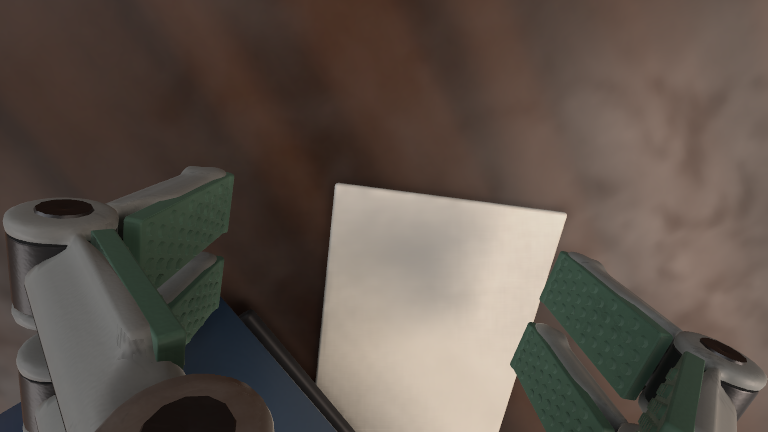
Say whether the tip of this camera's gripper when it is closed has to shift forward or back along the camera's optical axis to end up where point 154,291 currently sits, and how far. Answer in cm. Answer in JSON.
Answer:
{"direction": "back", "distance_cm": 7.5}

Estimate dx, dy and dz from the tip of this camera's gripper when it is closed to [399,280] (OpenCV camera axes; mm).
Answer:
(6, 7, 34)

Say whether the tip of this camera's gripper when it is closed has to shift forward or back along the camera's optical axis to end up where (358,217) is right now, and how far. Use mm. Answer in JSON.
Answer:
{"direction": "forward", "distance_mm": 24}

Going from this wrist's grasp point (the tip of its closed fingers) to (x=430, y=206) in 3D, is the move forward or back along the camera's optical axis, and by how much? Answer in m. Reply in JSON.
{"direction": "forward", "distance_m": 0.023}

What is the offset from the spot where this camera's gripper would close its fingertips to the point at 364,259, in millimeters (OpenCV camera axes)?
(-9, -3, 30)

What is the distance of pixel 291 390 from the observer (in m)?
0.15

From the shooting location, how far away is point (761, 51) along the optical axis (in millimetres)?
137

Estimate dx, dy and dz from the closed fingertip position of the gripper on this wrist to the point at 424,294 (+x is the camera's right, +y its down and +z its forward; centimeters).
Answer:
(1.8, 1.4, 3.6)

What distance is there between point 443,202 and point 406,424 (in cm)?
12.2

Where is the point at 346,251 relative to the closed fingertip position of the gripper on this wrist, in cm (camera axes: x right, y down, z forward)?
(-1.7, -0.7, 2.9)

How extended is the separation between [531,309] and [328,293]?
0.310 feet

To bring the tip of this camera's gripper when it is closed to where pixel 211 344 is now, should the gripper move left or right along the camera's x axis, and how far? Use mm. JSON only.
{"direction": "left", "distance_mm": 61}

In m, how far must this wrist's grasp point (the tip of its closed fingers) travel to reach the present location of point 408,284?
0.04

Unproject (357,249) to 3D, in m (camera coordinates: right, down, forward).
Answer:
(-0.012, 0.015, 0.156)

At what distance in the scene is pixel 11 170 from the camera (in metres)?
0.14

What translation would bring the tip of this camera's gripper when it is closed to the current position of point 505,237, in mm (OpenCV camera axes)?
(52, -13, 28)

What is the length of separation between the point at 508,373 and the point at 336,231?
0.11 meters

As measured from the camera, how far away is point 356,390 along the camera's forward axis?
180 mm

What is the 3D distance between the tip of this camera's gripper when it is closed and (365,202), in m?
0.04

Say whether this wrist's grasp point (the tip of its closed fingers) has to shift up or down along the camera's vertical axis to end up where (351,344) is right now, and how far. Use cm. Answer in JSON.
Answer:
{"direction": "down", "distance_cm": 3.9}
